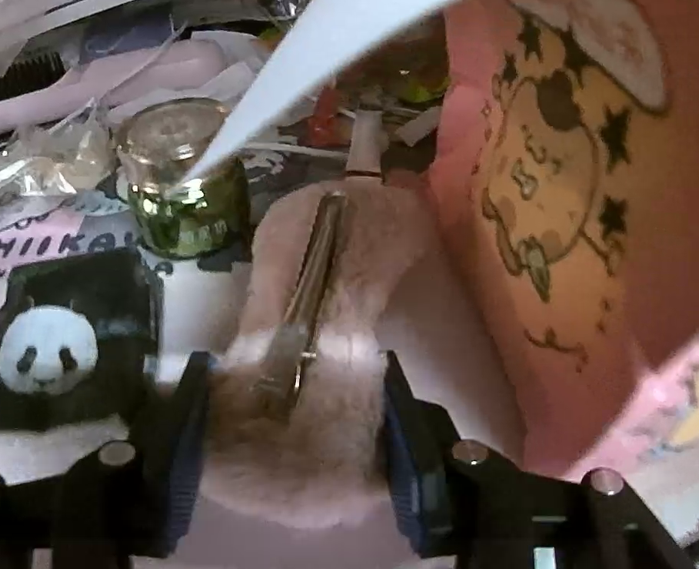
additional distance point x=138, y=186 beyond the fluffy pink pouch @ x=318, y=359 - 5.8 cm
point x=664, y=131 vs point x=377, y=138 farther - point x=377, y=138
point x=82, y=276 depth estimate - 14.0 cm
